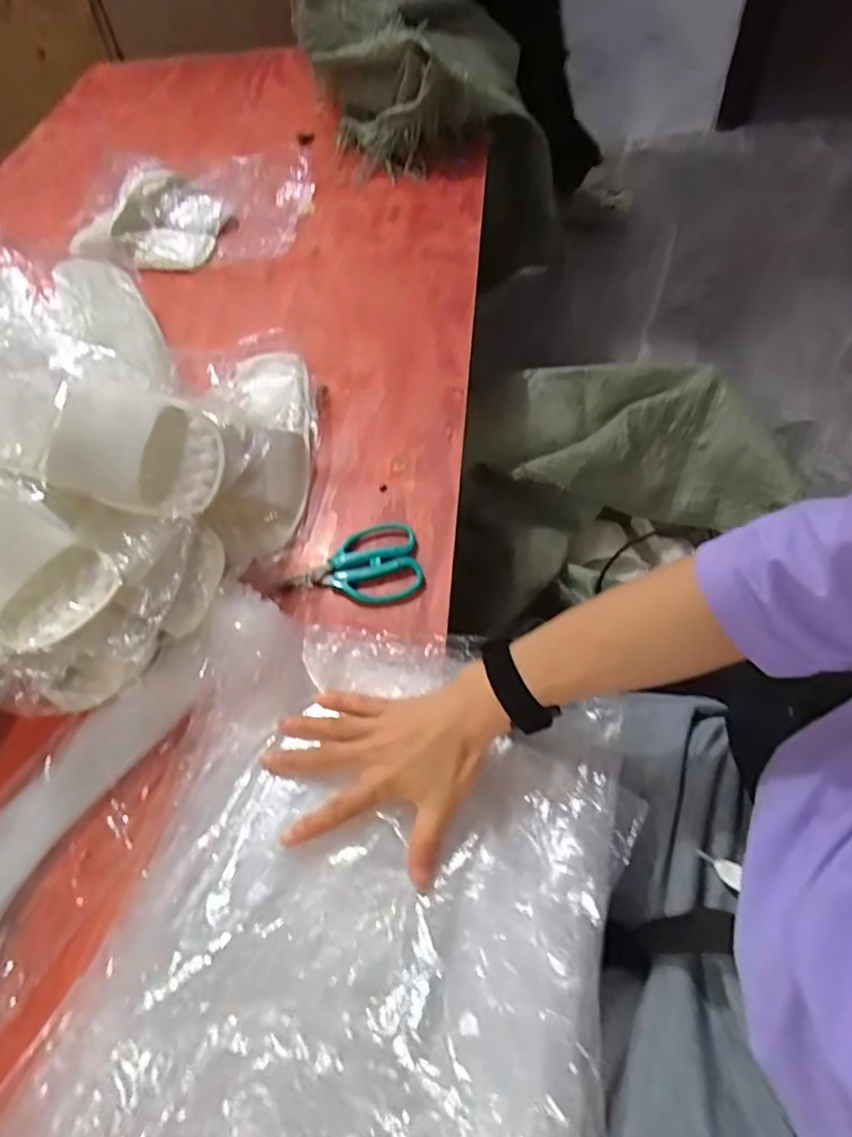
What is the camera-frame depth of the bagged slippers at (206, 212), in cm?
91.1
